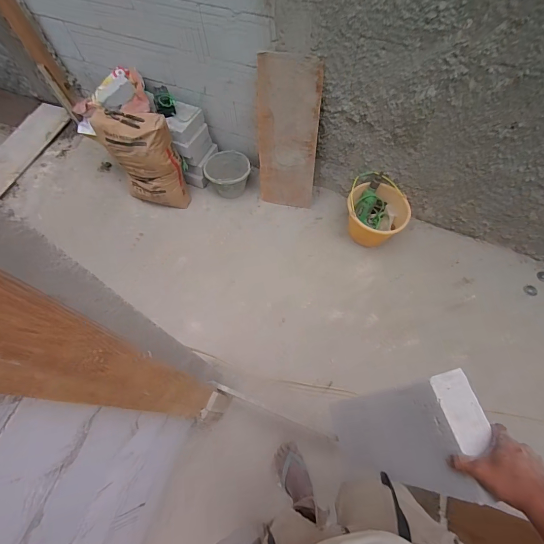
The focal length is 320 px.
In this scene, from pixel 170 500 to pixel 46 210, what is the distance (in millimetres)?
1676

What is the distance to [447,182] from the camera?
1438 mm

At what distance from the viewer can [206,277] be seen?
5.384 ft

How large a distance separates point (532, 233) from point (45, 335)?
1.850m

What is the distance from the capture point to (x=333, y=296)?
151.8 cm

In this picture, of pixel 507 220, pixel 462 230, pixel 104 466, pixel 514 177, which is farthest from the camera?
pixel 462 230

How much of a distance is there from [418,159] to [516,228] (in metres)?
0.578

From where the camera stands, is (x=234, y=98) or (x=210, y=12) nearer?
(x=210, y=12)

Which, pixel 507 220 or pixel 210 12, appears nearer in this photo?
pixel 210 12

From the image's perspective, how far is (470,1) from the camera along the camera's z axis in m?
0.924

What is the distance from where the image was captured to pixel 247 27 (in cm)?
125.9

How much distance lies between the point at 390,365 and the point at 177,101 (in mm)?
1660

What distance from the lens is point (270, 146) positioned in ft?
5.125

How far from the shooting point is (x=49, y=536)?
598 mm

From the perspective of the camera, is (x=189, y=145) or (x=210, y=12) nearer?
(x=210, y=12)

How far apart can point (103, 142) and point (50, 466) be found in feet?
4.761

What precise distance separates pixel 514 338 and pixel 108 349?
187.8 cm

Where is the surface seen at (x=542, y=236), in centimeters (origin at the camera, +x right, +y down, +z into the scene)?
(123.3, -16.3, 146.0)

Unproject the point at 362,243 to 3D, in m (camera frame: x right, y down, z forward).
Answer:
(0.461, -0.147, 1.633)

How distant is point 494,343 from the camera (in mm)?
1654

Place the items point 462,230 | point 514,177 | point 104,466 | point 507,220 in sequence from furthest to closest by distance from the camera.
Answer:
point 462,230
point 507,220
point 514,177
point 104,466

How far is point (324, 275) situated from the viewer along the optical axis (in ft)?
5.177

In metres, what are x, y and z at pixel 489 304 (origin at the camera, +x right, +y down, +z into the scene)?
(1.117, 0.166, 1.650)
